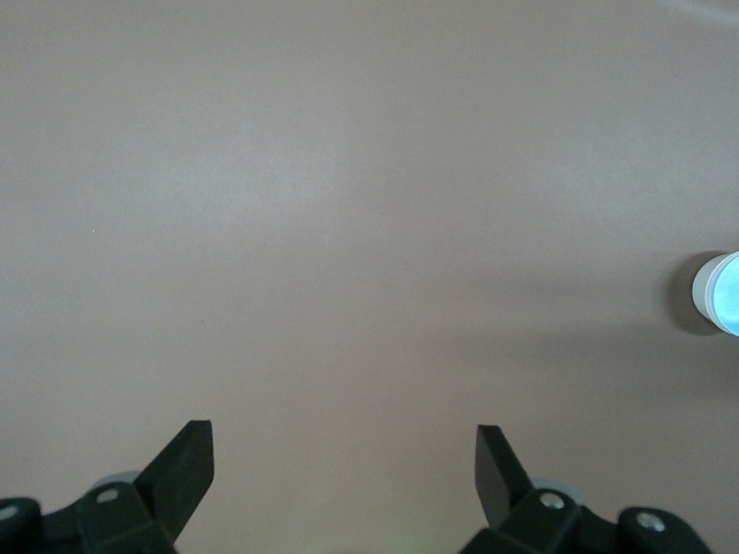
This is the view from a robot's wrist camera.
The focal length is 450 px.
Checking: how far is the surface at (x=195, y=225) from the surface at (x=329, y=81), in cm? 28.0 cm or so.
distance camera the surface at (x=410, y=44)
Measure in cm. The surface at (x=410, y=44) sits about 60.8 cm away.
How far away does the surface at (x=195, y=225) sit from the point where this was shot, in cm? 64.9 cm from the camera.
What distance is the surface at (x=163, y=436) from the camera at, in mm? The camera is 692 mm from the surface at (x=163, y=436).
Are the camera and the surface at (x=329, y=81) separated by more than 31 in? no
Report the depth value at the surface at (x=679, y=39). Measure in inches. It's roughly 23.4 in from the lens.
